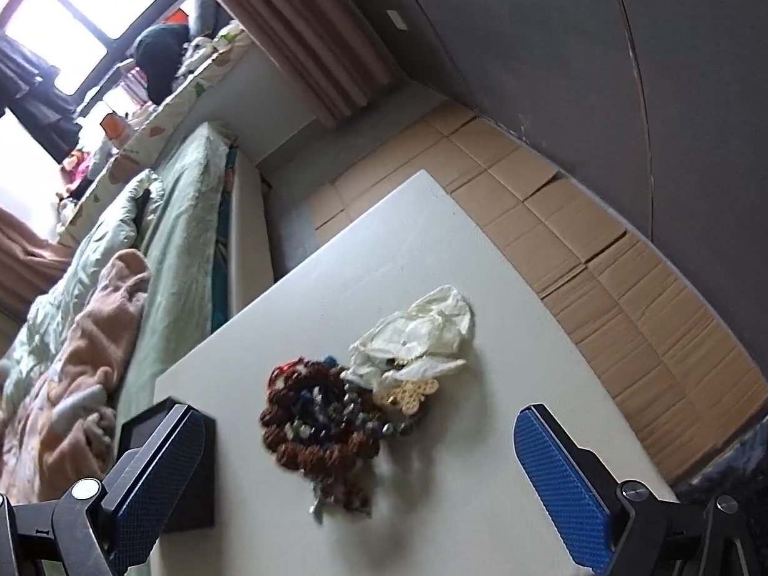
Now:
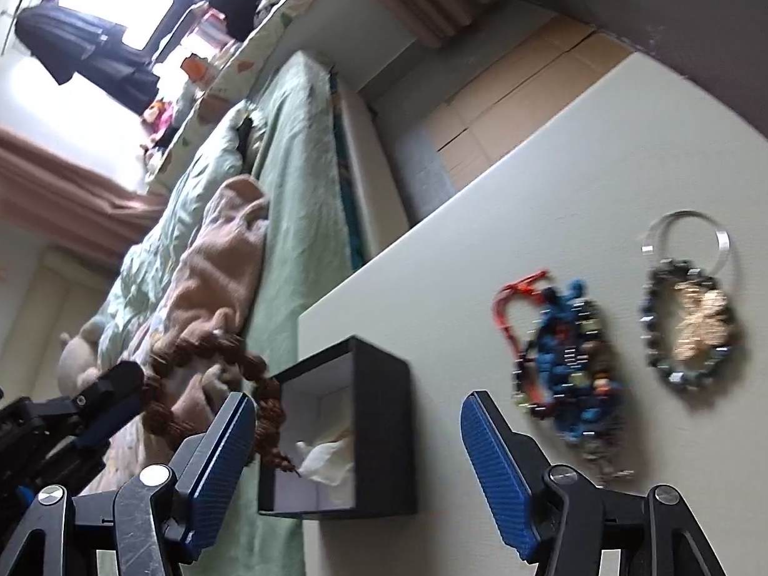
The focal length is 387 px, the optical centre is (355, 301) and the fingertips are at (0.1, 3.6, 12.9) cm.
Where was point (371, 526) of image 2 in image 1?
[187, 537]
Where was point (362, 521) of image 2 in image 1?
[182, 533]
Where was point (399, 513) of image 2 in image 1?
[204, 526]
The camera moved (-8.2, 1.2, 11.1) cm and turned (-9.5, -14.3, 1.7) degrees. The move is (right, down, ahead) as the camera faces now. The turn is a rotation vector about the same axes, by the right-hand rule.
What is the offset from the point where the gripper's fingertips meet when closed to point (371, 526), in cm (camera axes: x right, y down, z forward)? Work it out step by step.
In image 1: (187, 537)
Lens distortion: too large to triangulate
Estimated depth ~ 23.7 cm
Right of the camera ~ 1.1 cm
Down from the camera ~ 15.8 cm
Offset = (right, down, depth) - fingertips = (1.1, 15.8, 23.7) - (0.1, 3.6, 12.9) = (1.0, 12.2, 10.8) cm
Is that point where the fingertips would close? no
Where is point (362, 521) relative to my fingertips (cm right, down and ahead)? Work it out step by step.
In image 1: (182, 533)
Lens distortion: too large to triangulate
Estimated depth ~ 24.5 cm
Right of the camera ~ 0.5 cm
Down from the camera ~ 15.8 cm
Offset = (right, down, depth) - fingertips = (0.5, 15.8, 24.5) - (0.1, 3.6, 12.9) = (0.4, 12.2, 11.6) cm
Is that point where the fingertips would close? no
